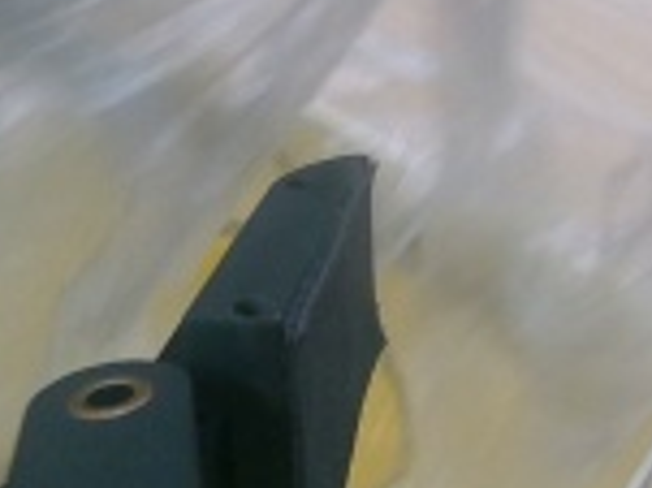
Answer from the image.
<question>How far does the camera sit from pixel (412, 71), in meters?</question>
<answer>It's about 0.444 meters away.</answer>
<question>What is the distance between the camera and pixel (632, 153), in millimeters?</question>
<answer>390 millimeters, roughly.</answer>
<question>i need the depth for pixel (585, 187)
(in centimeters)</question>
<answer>Roughly 38.2 centimeters from the viewpoint.</answer>
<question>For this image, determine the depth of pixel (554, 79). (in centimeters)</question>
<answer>Its depth is about 42.6 centimeters.</answer>
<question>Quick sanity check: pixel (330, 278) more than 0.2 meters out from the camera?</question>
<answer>no</answer>
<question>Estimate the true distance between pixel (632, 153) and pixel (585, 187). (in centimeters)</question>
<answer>Just about 3.0 centimeters.</answer>
